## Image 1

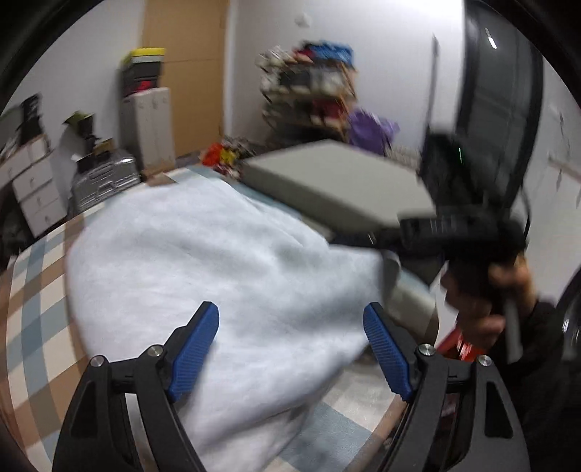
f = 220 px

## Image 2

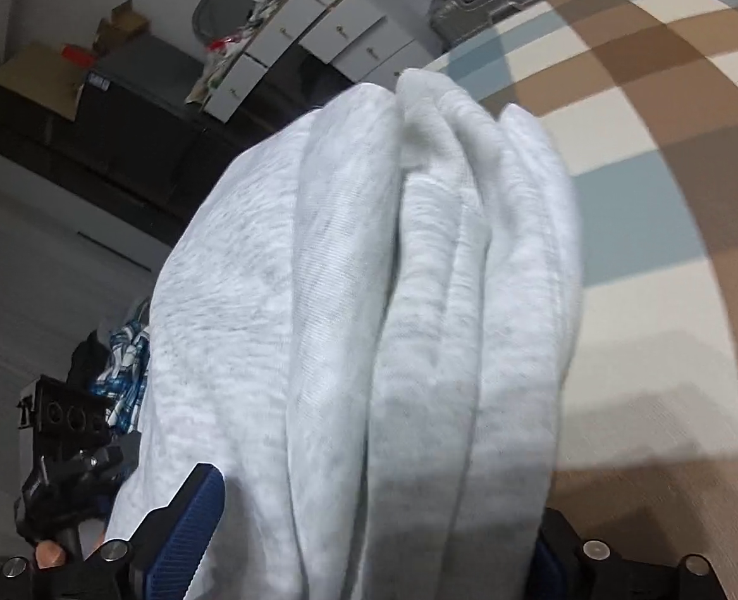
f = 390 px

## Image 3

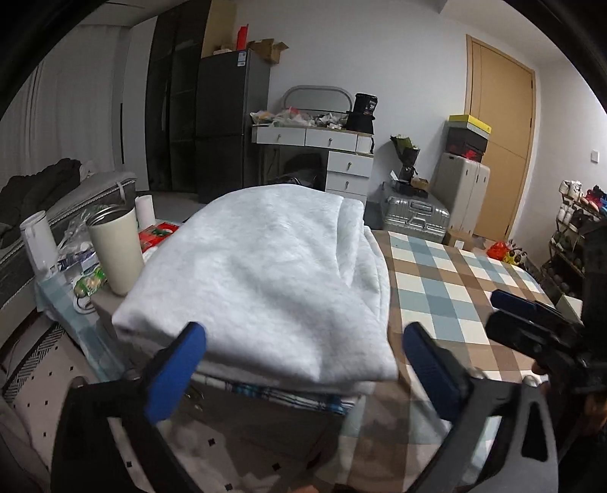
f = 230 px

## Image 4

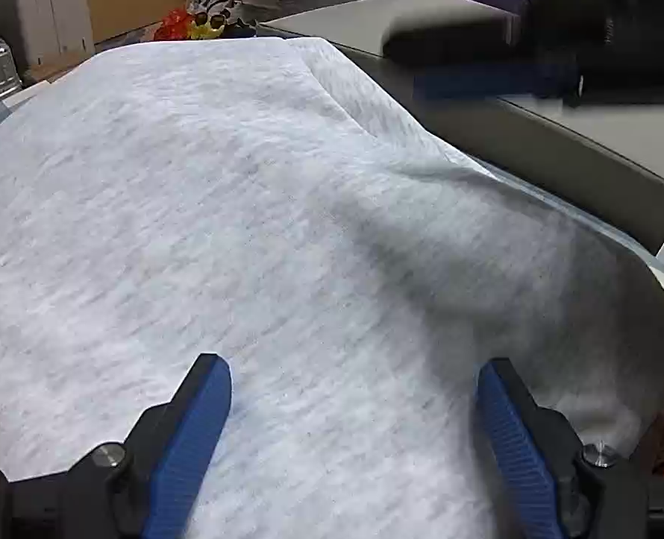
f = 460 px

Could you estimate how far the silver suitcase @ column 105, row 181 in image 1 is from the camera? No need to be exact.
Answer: ~1.0 m
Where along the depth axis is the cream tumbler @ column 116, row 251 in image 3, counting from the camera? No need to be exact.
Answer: ~0.2 m
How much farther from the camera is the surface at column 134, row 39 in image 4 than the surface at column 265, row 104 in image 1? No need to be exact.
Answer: 0.4 m
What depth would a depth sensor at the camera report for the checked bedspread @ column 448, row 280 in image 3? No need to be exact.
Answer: ~0.4 m
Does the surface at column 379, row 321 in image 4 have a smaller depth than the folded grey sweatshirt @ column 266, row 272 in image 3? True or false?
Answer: true
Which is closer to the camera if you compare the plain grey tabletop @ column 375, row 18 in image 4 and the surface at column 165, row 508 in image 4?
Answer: the surface at column 165, row 508 in image 4
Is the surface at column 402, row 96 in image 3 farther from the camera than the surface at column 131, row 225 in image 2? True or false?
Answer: false
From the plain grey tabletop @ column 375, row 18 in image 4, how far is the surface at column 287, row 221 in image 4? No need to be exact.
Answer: ~0.4 m
